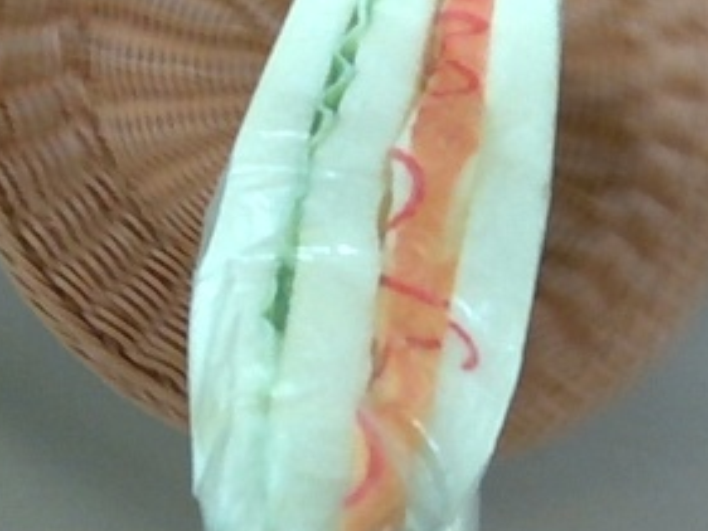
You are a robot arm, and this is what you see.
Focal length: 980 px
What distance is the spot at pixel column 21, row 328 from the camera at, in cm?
Somewhere near 46.1 cm.

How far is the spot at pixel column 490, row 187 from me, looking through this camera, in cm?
Close to 14.4 cm.

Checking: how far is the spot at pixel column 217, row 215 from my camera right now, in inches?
That's 5.8 in.

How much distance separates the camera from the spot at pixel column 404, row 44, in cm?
15.9 cm from the camera.

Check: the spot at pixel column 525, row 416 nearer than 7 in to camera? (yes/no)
No

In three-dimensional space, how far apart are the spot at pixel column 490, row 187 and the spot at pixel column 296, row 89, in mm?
approx 36 mm

